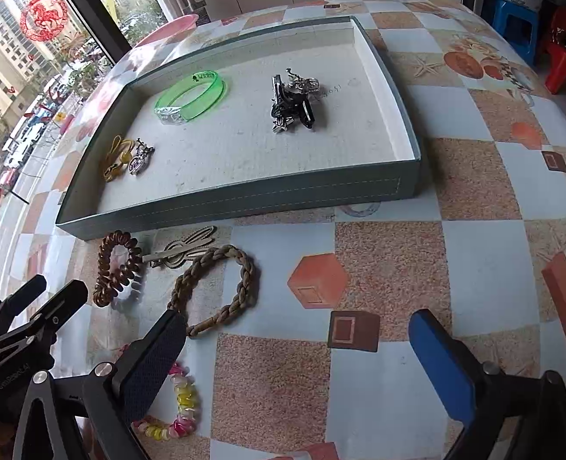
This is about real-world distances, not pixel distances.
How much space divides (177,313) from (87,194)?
0.208 meters

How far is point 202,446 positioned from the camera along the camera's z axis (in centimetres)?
11.2

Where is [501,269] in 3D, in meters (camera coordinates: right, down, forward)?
(0.124, 0.022, 0.112)

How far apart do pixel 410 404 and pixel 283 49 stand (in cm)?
32.7

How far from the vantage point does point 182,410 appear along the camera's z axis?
119mm

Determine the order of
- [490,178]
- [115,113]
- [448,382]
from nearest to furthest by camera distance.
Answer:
[448,382] → [490,178] → [115,113]

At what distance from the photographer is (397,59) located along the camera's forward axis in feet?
0.675

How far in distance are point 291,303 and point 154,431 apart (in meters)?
0.124

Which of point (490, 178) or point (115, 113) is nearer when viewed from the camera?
point (490, 178)

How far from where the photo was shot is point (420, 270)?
0.127 meters

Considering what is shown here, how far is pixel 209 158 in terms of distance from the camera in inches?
7.68

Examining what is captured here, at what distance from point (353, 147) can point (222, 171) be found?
9.3 cm

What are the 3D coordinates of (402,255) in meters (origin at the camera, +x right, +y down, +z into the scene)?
(0.064, 0.014, 0.133)

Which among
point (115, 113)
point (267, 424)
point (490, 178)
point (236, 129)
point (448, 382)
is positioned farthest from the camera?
point (115, 113)

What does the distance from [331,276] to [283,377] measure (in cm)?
6.0

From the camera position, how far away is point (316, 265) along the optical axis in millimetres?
144

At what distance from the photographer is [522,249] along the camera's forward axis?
111 millimetres

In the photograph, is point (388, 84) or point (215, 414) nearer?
point (215, 414)

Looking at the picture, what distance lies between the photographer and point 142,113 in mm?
272

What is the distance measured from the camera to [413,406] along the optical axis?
3.86 inches

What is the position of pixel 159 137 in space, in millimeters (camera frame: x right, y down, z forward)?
(-124, -92, 231)

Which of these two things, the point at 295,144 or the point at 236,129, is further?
the point at 236,129

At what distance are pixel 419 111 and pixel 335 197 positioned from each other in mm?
109
